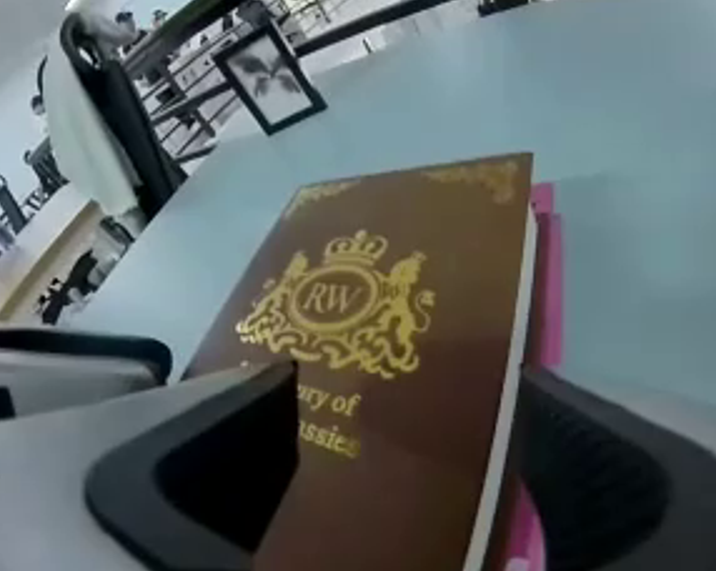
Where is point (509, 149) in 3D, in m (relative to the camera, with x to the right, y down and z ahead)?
(0.125, -0.108, 0.279)

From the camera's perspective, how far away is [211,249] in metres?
0.44

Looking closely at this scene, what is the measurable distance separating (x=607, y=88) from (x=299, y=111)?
0.43 metres

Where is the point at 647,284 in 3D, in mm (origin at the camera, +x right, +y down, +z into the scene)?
(151, 7, 170)

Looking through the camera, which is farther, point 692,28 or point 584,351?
point 692,28

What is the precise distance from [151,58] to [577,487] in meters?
1.26

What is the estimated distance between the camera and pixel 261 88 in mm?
508

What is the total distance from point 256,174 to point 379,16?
0.43m

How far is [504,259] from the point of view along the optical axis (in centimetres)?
14.3

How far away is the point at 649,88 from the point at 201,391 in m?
0.36

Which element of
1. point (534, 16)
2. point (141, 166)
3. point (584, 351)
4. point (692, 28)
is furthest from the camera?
point (141, 166)

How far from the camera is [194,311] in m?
0.38

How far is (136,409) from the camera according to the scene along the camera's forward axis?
0.266 ft

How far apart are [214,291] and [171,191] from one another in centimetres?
58.6

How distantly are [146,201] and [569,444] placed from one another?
0.99 m

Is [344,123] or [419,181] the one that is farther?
[344,123]

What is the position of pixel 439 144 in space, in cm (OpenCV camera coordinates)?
(7.7, -13.2, 33.3)

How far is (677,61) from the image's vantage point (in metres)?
0.22

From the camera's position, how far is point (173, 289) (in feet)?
1.42

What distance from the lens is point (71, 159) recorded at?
794 millimetres

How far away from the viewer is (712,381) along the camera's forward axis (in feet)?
0.43

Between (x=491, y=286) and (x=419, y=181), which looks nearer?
(x=491, y=286)

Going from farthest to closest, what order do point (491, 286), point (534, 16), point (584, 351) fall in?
point (534, 16), point (584, 351), point (491, 286)
